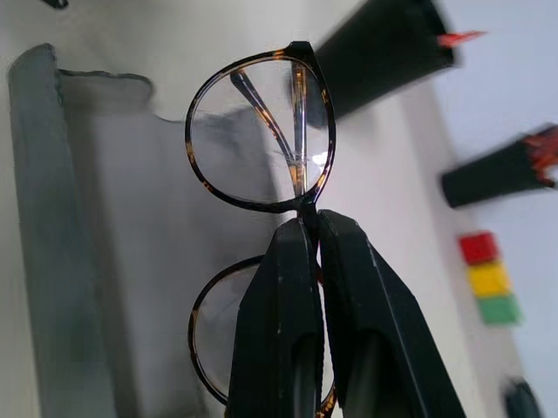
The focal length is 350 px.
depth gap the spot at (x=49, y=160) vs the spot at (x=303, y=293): 0.052 meters
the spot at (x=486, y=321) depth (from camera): 0.462 meters
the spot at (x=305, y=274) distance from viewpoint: 0.067 meters
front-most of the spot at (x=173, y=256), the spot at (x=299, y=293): the spot at (x=299, y=293)
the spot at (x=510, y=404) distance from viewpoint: 0.427 meters
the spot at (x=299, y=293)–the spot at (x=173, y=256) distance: 0.113 meters
